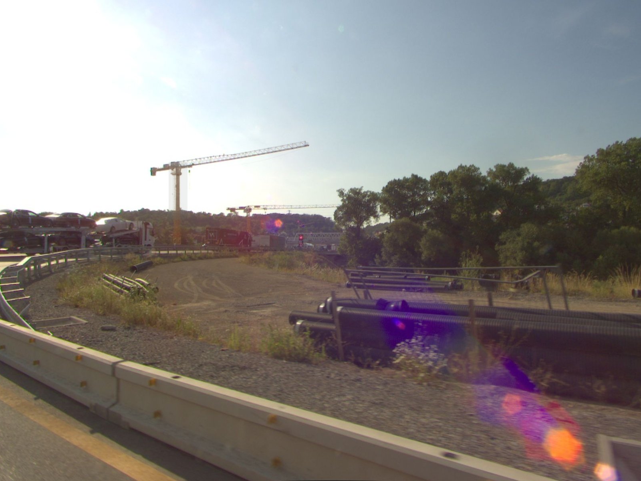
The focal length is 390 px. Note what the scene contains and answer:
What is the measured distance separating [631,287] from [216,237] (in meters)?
62.5

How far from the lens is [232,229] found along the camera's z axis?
75175 millimetres

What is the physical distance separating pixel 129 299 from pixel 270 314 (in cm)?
437

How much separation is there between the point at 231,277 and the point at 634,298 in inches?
843

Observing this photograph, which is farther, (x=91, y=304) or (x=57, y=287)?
(x=57, y=287)

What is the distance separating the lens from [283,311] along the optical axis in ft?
44.2

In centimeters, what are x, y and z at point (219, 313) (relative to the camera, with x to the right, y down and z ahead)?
(-339, 237, 1326)

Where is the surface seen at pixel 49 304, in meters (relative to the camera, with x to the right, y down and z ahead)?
(-7.86, 1.78, 11.55)

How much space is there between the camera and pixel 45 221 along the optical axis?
35609 mm

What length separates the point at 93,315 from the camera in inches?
379

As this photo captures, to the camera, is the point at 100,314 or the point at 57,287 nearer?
the point at 100,314

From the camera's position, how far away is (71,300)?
505 inches

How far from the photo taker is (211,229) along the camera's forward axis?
7005 centimetres

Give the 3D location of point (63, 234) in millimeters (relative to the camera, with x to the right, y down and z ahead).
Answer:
(-24253, -526, 37746)

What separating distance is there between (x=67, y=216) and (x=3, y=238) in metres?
6.00

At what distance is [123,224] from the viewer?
4586 centimetres

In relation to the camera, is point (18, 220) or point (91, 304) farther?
point (18, 220)

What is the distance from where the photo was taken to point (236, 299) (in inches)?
697

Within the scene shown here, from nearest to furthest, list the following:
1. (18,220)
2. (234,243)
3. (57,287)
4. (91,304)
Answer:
(91,304)
(57,287)
(18,220)
(234,243)

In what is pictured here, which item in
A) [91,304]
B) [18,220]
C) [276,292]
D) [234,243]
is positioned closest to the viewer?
[91,304]

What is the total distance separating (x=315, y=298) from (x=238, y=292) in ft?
17.4

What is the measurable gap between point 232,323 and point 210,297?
7.39 m

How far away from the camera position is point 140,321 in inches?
362
